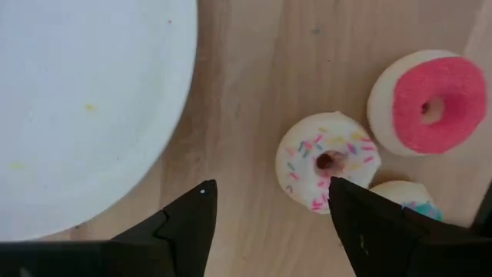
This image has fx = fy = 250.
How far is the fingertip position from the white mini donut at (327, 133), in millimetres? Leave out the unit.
39

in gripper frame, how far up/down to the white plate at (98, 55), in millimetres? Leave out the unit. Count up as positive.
54

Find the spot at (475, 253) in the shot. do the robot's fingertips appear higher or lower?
higher

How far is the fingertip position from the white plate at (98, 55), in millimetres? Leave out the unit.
97

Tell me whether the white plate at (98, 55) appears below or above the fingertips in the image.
above

